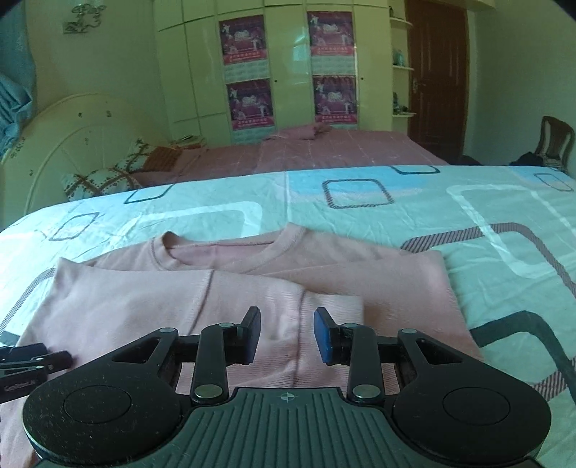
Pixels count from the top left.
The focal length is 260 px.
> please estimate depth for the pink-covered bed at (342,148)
140.4 cm
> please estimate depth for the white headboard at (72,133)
98.2 cm
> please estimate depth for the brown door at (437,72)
221.6 cm
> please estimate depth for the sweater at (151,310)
23.4 cm
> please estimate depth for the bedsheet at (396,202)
39.2 cm
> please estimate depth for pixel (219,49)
181.2 cm
